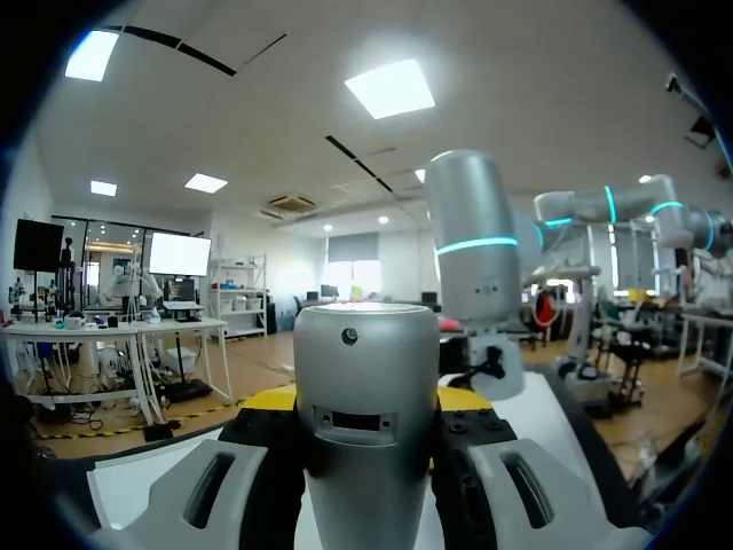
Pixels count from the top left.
Tell me the distance from the camera to the spot at pixel (458, 132). (in m) 2.08
Tell me the distance from the camera to the spot at pixel (323, 191). (in m) 3.74
Tell me the distance from the camera to the spot at pixel (475, 376). (in m) 0.22
Tell me the distance from the camera to the spot at pixel (527, 306). (in m) 3.97
Tell me the distance from the camera to the spot at pixel (409, 172). (in m) 3.10
Tell me the distance from the camera to the spot at pixel (258, 236). (in m) 4.92
How far is the spot at pixel (228, 346) from me, looking through this camera (m)? 3.55
Estimate the real-world distance between the spot at pixel (409, 172) and the spot at pixel (527, 306). (in m) 3.28
